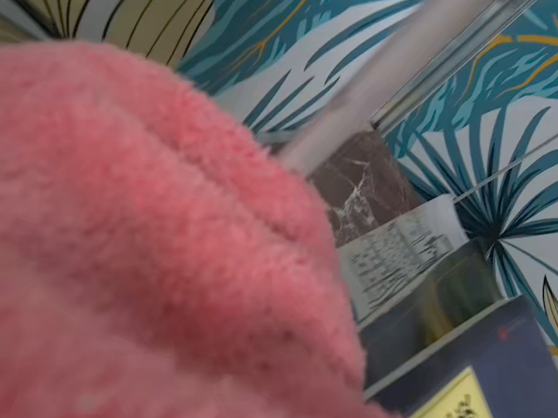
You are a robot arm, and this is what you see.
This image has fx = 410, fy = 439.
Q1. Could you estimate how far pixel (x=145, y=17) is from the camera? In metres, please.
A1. 0.299 m

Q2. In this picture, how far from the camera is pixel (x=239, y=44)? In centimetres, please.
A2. 38.6 cm

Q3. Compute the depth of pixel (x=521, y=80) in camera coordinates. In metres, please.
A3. 0.638 m

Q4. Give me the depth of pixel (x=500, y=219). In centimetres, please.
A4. 70.0 cm

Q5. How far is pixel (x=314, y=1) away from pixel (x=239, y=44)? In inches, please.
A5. 3.4 in

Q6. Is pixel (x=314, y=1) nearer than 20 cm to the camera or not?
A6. no

